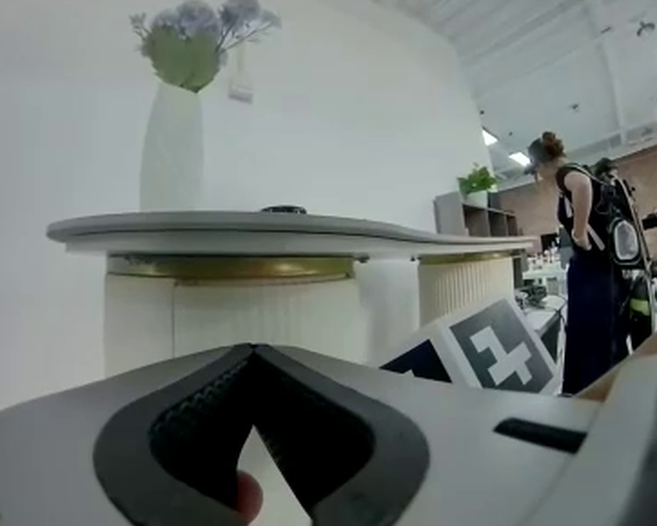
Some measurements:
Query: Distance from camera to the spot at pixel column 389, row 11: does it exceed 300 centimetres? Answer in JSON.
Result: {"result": false}
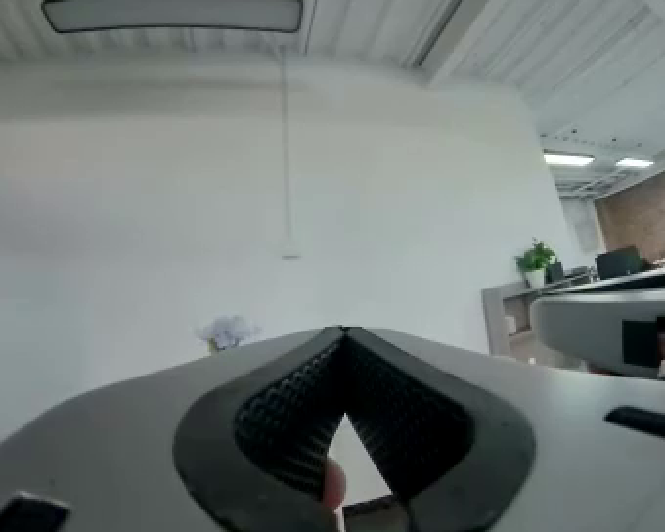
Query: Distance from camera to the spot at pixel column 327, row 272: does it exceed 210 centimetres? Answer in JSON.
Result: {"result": false}
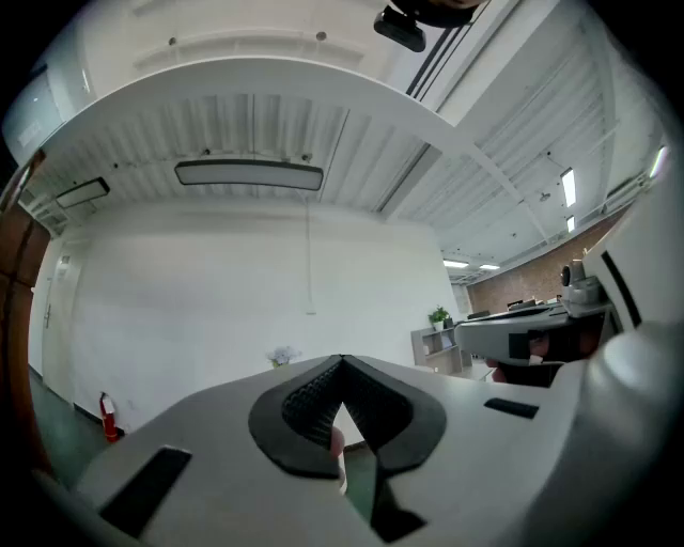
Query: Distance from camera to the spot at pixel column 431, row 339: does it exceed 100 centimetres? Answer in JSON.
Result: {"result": true}
